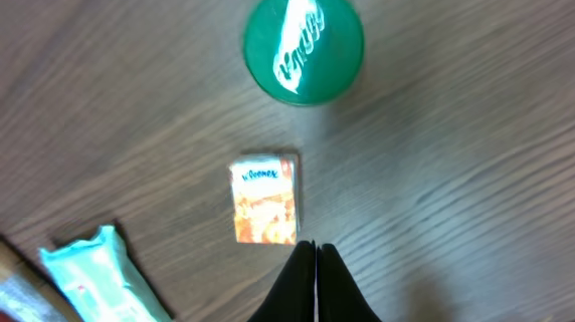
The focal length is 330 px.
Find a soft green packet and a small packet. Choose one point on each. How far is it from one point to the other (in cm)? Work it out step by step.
Soft green packet: at (104, 286), depth ≈ 29.9 cm
Small packet: at (264, 172), depth ≈ 25.6 cm
Difference in the image plane ≈ 19.2 cm
Depth difference = 29.9 - 25.6 = 4.3 cm
Distance = √(difference in the image plane² + depth difference²) = √(19.2² + 4.3²) = 19.7 cm
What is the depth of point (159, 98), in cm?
27.0
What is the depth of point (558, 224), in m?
0.281
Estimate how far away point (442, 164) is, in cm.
27.2
